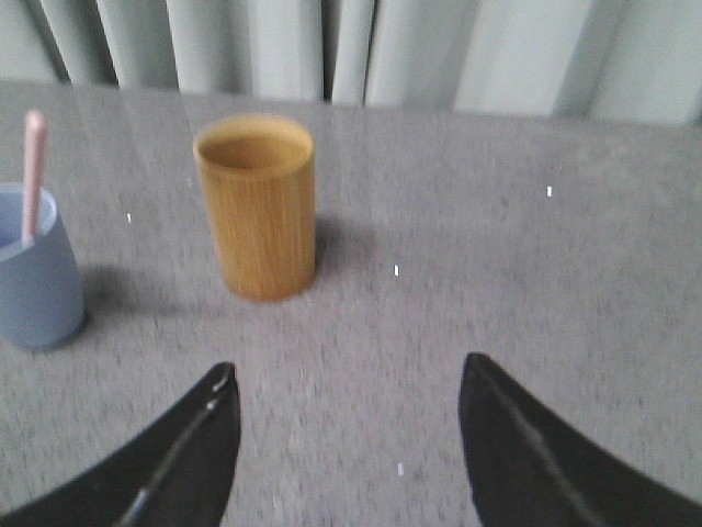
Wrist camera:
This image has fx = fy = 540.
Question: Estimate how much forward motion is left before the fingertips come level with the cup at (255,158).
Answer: 31 cm forward.

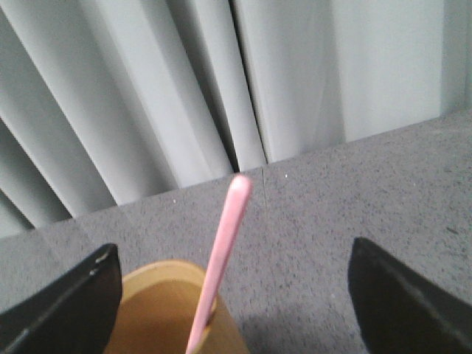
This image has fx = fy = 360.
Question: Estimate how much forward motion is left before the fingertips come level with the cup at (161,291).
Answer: 9 cm forward.

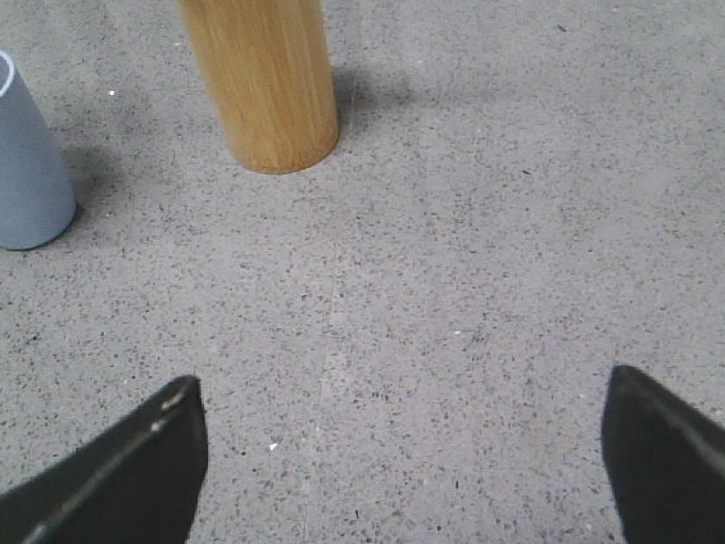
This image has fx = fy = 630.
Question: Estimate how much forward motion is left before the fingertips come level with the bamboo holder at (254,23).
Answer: 27 cm forward.

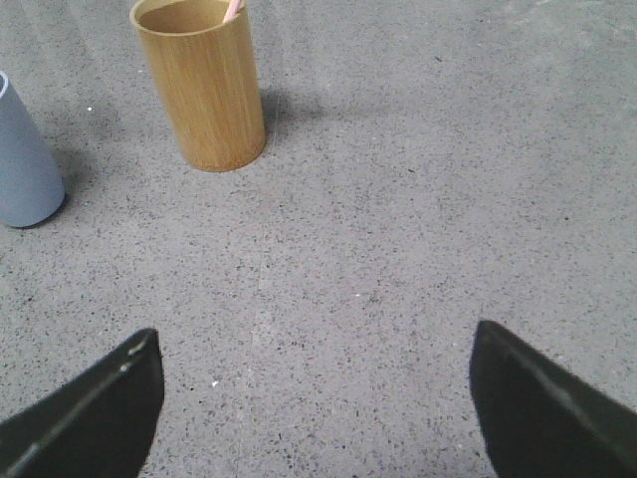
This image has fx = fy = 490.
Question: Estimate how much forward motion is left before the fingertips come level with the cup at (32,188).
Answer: 26 cm forward.

